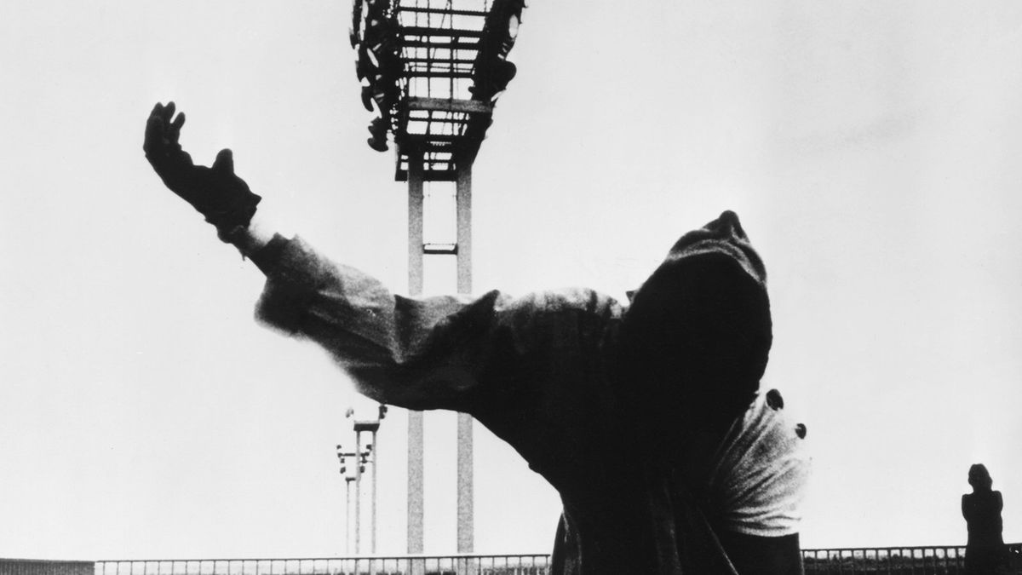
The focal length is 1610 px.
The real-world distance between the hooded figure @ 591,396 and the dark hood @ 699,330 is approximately twenty-three centimetres.
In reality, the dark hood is twenty-two centimetres wide.
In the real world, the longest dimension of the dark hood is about thirty-four centimetres.
